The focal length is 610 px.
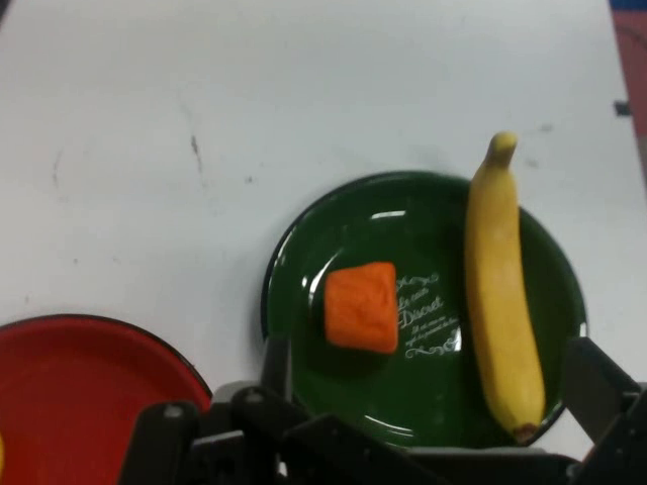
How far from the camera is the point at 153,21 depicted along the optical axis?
60.1 cm

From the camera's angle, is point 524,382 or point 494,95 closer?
point 524,382

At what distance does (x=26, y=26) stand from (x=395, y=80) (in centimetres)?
36.2

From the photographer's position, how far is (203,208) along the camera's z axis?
0.499 m

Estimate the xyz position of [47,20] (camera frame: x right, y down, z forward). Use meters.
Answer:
(-0.271, -0.217, 0.605)

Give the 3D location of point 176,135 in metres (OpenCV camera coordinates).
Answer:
(-0.129, -0.093, 0.534)

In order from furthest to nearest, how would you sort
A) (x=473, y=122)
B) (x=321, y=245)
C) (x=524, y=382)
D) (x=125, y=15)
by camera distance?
(x=125, y=15), (x=473, y=122), (x=321, y=245), (x=524, y=382)

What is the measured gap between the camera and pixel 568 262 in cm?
43.1

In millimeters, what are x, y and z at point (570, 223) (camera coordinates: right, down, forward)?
(194, -14, 486)

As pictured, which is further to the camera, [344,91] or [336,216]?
[344,91]

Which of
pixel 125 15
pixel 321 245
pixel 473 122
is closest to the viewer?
pixel 321 245

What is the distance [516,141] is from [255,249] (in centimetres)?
20.9

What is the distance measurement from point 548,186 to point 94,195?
1.221ft

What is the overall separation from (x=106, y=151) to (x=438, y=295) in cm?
30.5

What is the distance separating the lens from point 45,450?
0.408m

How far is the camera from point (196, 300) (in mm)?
460

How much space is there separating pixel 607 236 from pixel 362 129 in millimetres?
216

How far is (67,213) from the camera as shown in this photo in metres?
0.498

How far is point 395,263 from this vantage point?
1.527 feet

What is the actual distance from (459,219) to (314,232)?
4.45 inches

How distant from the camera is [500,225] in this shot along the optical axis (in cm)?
41.9

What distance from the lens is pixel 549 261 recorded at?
0.433 m

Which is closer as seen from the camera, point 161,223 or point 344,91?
point 161,223
